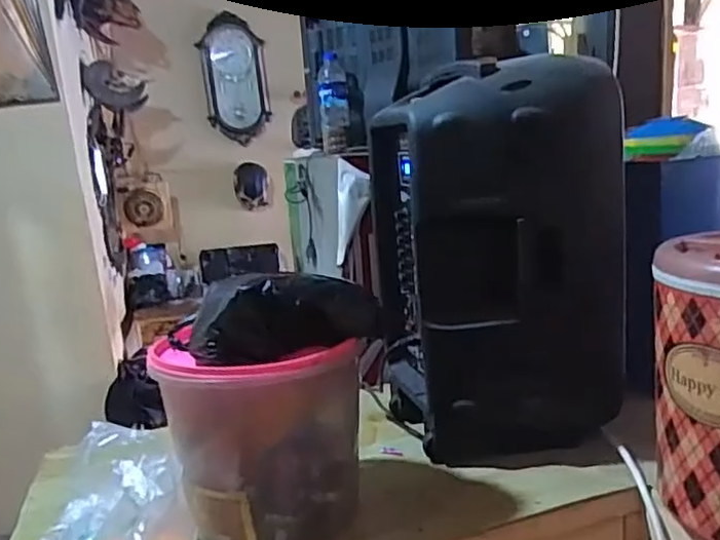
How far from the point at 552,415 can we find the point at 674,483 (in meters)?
0.275

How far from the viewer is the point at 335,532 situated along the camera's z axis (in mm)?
829

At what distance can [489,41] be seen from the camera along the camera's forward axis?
1.401 meters

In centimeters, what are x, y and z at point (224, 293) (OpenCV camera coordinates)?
(-15.5, 2.6, 76.2)

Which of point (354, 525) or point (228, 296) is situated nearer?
point (228, 296)

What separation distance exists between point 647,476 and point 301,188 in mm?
1107

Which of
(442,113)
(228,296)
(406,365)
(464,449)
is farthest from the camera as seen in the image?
(406,365)

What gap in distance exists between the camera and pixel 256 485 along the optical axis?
77.7 centimetres

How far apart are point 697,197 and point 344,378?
0.732 metres

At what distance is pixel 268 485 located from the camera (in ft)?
2.582

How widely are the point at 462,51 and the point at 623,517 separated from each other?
3.241ft

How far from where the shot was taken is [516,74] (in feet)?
2.874

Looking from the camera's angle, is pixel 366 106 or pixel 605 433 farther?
pixel 366 106

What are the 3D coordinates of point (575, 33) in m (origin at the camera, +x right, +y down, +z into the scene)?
(0.508, -0.558, 1.506)

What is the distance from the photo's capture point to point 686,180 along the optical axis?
1.107 meters

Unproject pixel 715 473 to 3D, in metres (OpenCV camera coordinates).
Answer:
(0.380, 0.218, 0.674)

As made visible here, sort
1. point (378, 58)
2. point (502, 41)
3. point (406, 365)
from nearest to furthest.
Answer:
point (406, 365), point (502, 41), point (378, 58)

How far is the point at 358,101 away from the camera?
1620mm

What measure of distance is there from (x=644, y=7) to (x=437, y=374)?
0.975 m

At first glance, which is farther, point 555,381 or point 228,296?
point 555,381

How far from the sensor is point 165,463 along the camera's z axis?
78.4 cm

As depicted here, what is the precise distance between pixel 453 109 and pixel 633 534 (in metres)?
0.614

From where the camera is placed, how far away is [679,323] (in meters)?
0.693
